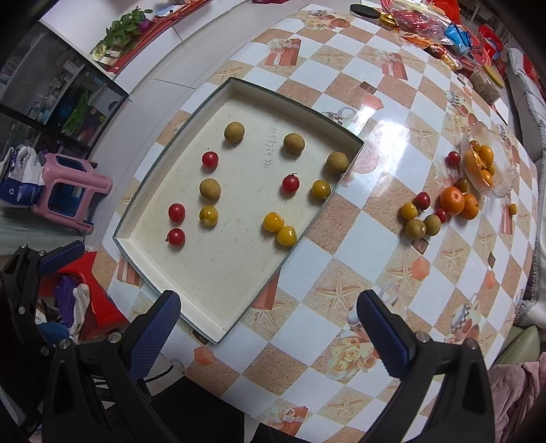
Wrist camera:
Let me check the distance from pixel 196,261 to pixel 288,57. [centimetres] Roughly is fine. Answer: 36
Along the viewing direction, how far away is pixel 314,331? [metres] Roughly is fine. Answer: 0.23
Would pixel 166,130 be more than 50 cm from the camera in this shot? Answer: No
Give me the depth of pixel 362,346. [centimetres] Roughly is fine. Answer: 22
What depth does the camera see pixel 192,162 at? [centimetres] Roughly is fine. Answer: 27
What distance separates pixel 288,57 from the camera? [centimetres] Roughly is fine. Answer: 27
